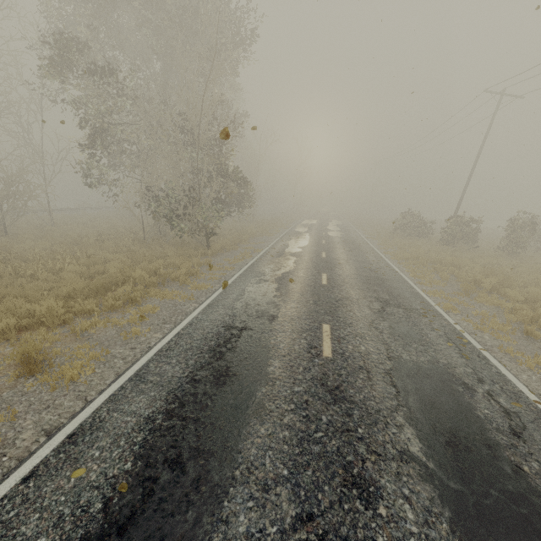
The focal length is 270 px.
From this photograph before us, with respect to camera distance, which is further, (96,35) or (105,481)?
(96,35)

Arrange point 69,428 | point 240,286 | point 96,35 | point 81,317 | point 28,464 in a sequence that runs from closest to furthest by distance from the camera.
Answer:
point 28,464 → point 69,428 → point 81,317 → point 240,286 → point 96,35

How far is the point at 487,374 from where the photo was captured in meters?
5.39

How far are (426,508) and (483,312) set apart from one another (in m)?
7.90

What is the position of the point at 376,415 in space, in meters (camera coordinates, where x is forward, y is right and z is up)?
(4.12, 1.62, -2.21)

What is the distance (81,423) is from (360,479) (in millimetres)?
3842

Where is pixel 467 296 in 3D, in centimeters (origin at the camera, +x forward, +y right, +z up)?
(1050, 763, -100)

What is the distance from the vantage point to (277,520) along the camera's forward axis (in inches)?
107

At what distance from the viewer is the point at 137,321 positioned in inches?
289

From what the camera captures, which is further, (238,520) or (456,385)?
(456,385)

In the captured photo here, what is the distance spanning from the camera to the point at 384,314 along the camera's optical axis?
7.84 meters

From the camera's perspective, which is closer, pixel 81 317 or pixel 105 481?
pixel 105 481

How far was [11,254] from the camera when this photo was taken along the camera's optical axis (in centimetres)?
1203

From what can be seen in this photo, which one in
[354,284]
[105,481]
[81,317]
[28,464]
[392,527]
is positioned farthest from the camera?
[354,284]

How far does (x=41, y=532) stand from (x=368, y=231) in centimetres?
3286

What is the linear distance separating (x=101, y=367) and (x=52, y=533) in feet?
10.3

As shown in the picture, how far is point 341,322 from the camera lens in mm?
7180

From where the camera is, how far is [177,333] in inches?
255

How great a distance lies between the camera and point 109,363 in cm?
551

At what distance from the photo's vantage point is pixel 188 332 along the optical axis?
21.4 feet

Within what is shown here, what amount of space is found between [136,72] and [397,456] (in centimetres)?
2101

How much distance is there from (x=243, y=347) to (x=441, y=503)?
390 centimetres
